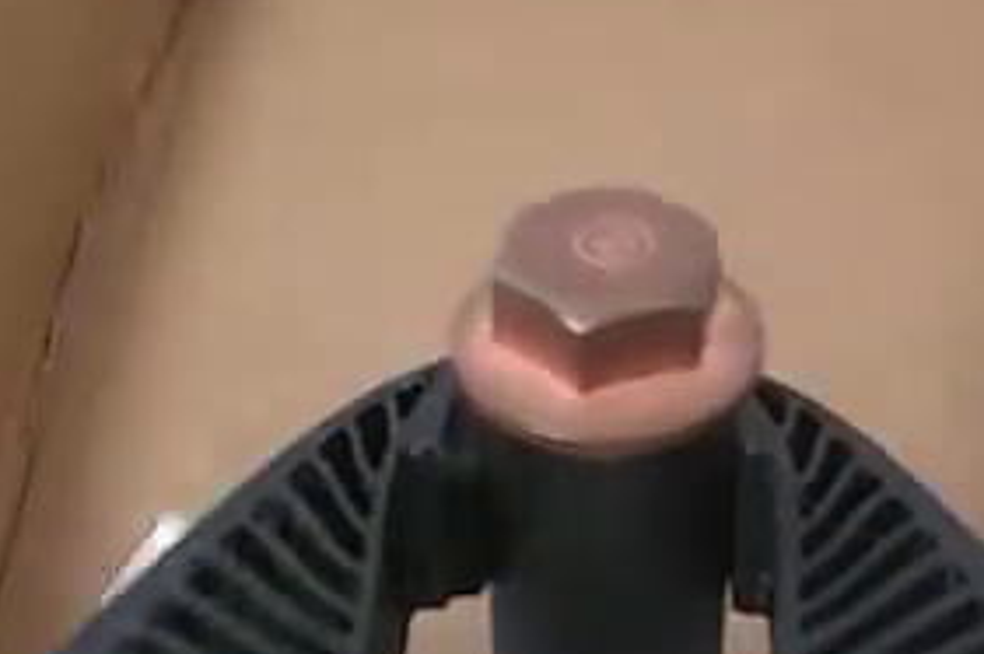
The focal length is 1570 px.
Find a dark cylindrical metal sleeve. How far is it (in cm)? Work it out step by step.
Location: (611, 575)
Opposite edges: (490, 606), (721, 602)
Size in pixels = √((721 - 490)² + (606 - 602)²) = 231 px
Physical size ≈ 1.9 cm
Depth = focal length × physical size / size in pixels = 1570 × 1.9 / 231 = 12.9 cm
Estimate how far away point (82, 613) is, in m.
0.27
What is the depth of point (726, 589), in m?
0.13
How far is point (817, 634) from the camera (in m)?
0.10
